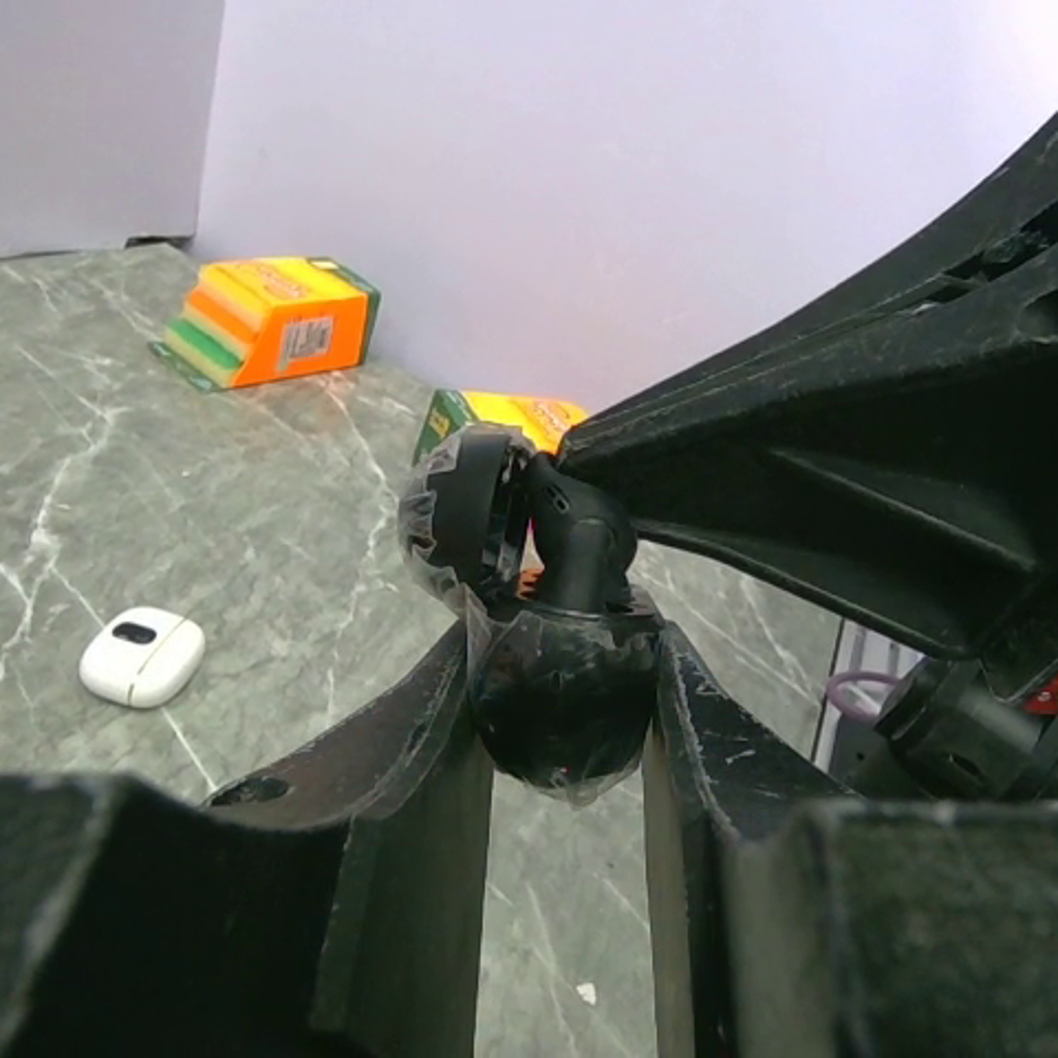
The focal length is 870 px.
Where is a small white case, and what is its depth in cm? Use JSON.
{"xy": [142, 660], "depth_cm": 39.3}
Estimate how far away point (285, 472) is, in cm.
58.5
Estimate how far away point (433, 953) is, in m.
0.09
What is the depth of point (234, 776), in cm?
38.7
